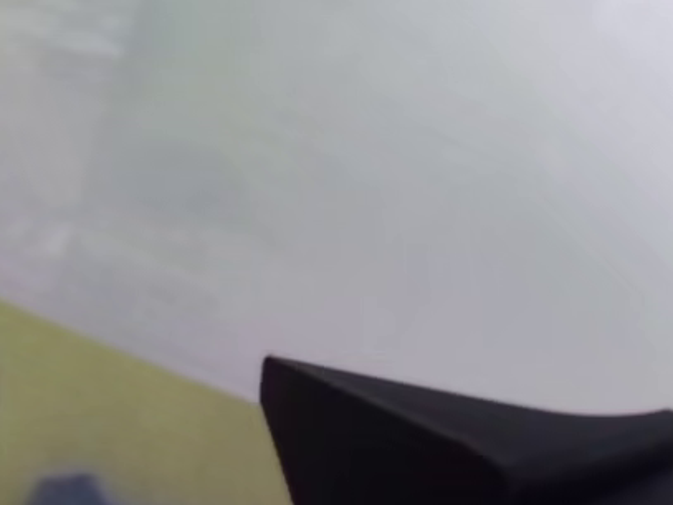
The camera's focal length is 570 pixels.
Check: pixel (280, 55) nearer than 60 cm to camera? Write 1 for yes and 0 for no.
1
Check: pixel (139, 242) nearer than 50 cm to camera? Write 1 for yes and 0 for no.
1
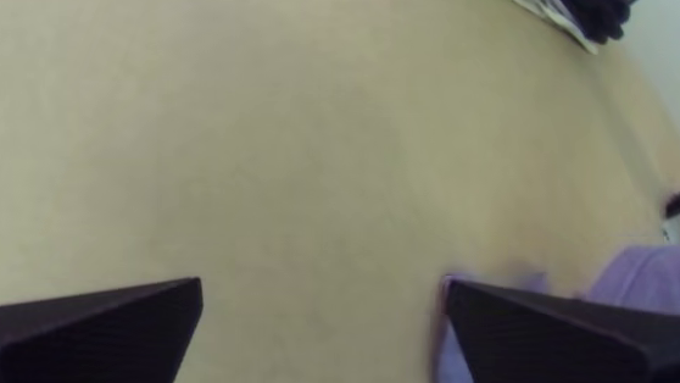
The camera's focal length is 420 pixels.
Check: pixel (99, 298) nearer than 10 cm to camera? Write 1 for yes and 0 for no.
1
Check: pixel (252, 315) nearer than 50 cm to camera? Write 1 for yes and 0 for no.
1
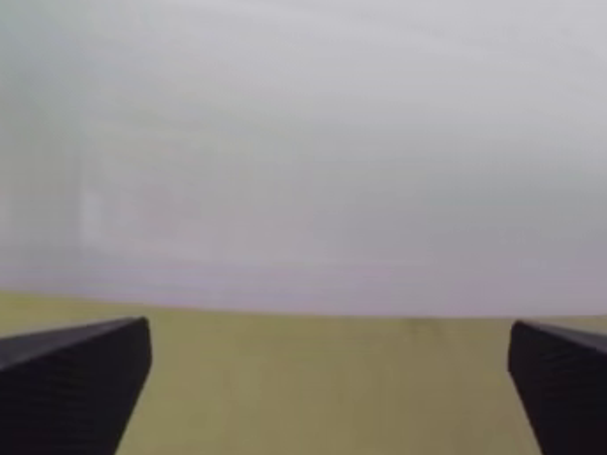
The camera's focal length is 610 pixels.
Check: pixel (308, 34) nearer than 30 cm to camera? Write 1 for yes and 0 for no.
0
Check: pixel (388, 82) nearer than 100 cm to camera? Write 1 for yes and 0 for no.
1
